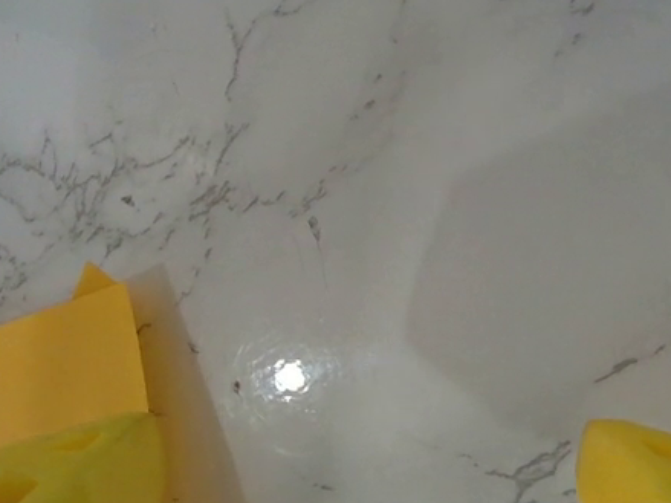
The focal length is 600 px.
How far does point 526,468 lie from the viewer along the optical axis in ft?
0.398

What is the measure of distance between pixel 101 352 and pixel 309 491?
0.209ft

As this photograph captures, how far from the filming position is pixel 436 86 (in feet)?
0.394

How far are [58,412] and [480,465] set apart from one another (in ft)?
0.366

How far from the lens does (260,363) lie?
0.145 m

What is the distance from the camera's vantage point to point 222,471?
6.03 inches

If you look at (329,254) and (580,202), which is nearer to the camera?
(580,202)

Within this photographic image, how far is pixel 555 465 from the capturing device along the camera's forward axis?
0.119 meters

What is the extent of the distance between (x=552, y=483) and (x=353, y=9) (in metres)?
0.105

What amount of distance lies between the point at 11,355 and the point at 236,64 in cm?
10.1

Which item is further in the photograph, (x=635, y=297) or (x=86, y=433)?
(x=635, y=297)

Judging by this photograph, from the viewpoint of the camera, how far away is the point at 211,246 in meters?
0.147

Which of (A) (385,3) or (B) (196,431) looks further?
(B) (196,431)

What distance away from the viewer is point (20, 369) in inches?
6.62

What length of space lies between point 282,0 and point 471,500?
116mm

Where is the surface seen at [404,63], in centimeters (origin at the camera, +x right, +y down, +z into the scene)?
(1.4, -3.9, 12.2)

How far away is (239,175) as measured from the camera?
142mm

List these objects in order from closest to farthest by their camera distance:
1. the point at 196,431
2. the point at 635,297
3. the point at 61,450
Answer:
the point at 61,450 < the point at 635,297 < the point at 196,431

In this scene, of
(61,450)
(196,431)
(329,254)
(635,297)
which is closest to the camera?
(61,450)

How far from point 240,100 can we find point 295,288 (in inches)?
1.79

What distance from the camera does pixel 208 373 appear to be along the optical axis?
0.498ft

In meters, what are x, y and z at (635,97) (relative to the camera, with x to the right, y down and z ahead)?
(0.055, -0.028, 0.105)

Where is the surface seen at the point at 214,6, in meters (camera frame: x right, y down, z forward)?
(-0.028, -0.058, 0.140)
